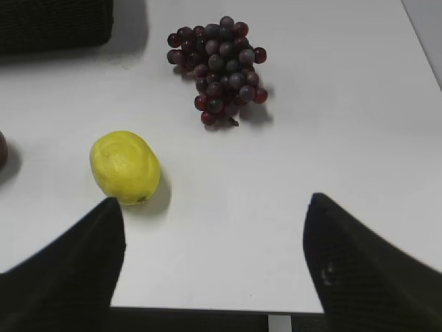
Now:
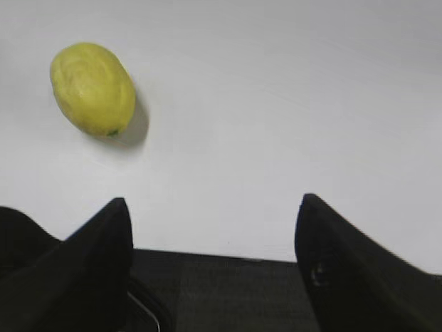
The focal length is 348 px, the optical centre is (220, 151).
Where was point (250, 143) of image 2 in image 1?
[261, 205]
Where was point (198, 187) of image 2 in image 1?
[218, 248]
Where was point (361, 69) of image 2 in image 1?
[351, 138]
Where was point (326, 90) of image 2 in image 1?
[323, 157]
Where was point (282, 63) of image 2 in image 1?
[283, 138]
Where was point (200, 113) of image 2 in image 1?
[215, 183]
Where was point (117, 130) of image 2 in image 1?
[144, 197]
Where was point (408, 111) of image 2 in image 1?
[400, 169]
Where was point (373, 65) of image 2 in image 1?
[361, 134]
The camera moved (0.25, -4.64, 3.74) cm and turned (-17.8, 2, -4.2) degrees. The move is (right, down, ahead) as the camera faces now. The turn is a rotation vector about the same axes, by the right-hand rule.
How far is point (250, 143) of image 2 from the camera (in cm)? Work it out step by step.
In image 1: (261, 205)
Lens distortion: small
Corrected for the turn = (261, 205) rotated by (17.8, -2, 4.2) degrees = (249, 99)
Disparity in y = 99 - 143 = -44 px
Pixels from centre = 99 - 151 = -52 px
Depth = (focal length · move down - pixels from centre · move ahead) / disparity = (348 · (-4.64) - (-52) · 3.74) / (-44) = (-1614.72 - (-194.48)) / (-44) = -1420.24 / (-44) = 32.3 cm
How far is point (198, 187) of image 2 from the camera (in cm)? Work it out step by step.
In image 1: (218, 248)
Lens distortion: small
Corrected for the turn = (218, 248) rotated by (17.8, -2, 4.2) degrees = (203, 137)
Disparity in y = 137 - 187 = -50 px
Pixels from centre = 137 - 151 = -14 px
Depth = (focal length · move down - pixels from centre · move ahead) / disparity = (348 · (-4.64) - (-14) · 3.74) / (-50) = (-1614.72 - (-52.36)) / (-50) = -1562.36 / (-50) = 31.2 cm
